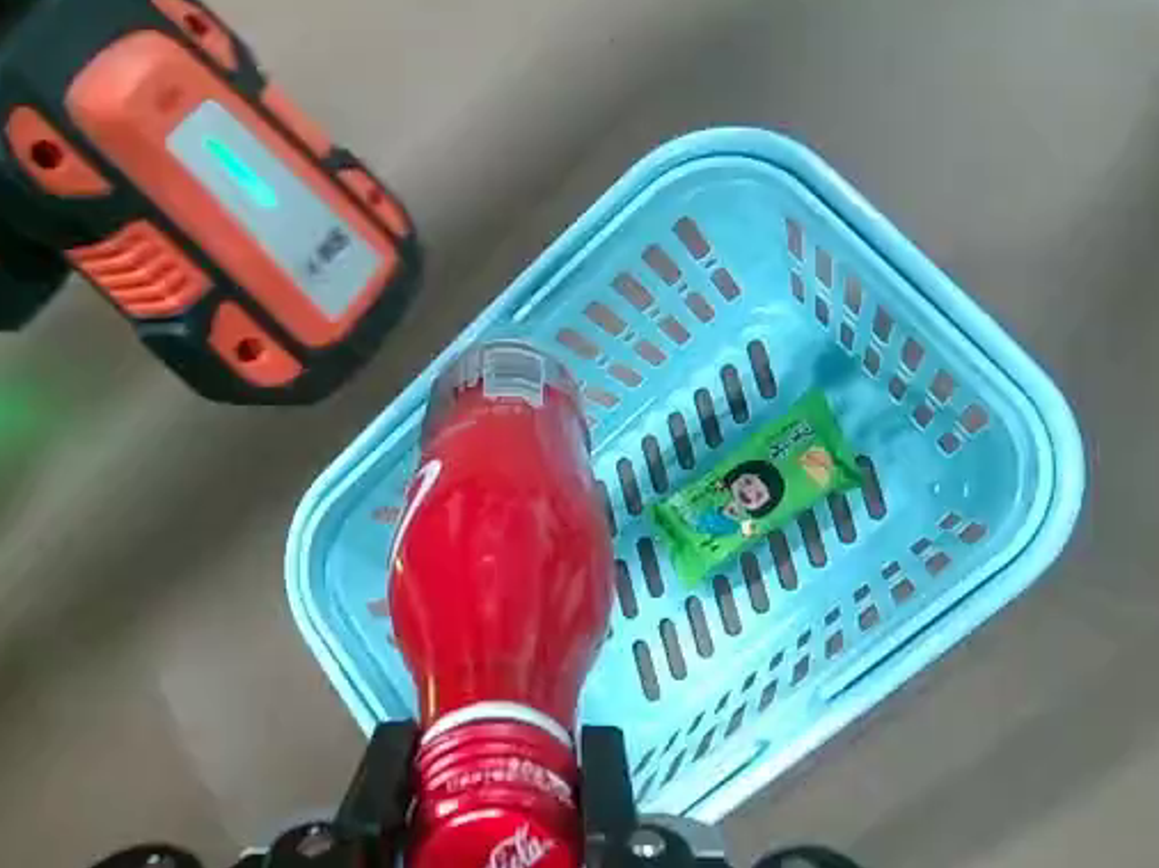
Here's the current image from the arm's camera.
<question>Scanning this photo from top to bottom, which do you reach first, the green snack or the red cap located at 495,823?</question>
<answer>The green snack</answer>
<question>When painting this scene from back to front, would the green snack be painted after the red cap located at 495,823?</question>
<answer>No</answer>
<question>Moving the green snack away from the photo's centre by pulling: which side is the puller on, right or left?</question>
<answer>Right</answer>
<question>Moving straight at a fixed speed, which of the red cap located at 495,823 or the green snack would take the camera fewer seconds to touch?</question>
<answer>The red cap</answer>
<question>If this photo were rotated 90 degrees counterclockwise, would the green snack end up nearer the top or bottom?</question>
<answer>Top</answer>
